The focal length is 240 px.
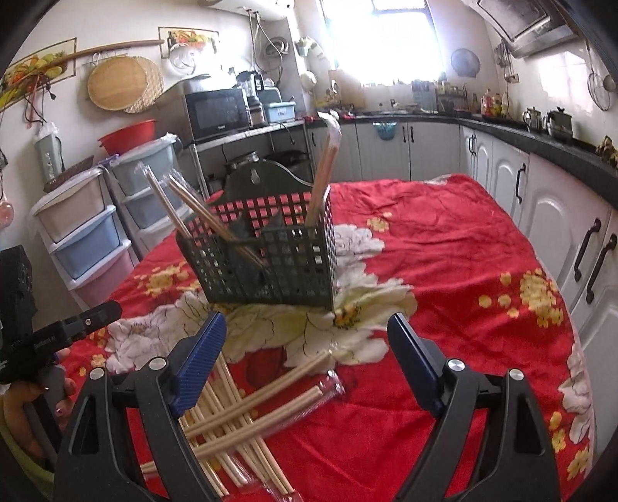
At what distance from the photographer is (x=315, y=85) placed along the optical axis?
198.2 centimetres

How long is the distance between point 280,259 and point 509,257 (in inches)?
12.27

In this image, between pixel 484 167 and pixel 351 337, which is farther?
pixel 484 167

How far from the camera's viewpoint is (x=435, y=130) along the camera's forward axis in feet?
4.58

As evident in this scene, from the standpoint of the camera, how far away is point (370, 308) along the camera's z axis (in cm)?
24.4

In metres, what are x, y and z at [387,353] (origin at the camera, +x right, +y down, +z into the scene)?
(0.075, 0.092, 0.197)

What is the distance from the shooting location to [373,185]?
1.866ft

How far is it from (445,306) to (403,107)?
7.301ft

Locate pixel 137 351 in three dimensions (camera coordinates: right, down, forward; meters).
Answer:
(-0.225, 0.130, 0.236)

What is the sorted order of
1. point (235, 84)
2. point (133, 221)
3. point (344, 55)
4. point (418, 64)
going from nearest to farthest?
point (133, 221), point (235, 84), point (418, 64), point (344, 55)

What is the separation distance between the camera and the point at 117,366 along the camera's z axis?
21.0cm

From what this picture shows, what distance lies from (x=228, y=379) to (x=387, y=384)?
14.8 cm

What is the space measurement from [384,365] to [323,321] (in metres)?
0.08

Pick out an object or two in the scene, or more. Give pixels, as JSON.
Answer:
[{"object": "big bright kitchen window", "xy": [386, 39]}]

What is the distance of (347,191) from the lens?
0.54 meters

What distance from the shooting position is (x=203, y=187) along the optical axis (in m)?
1.02

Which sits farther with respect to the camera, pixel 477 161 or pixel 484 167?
pixel 477 161

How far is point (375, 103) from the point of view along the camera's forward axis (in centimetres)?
192.6
